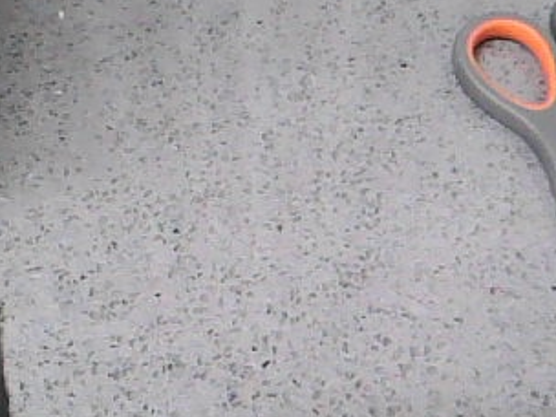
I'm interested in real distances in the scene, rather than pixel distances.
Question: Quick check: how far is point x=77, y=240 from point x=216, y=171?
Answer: 5.3 centimeters

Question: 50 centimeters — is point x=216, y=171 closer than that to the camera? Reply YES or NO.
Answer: YES

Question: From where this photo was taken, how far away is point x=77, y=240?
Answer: 30.8 centimeters

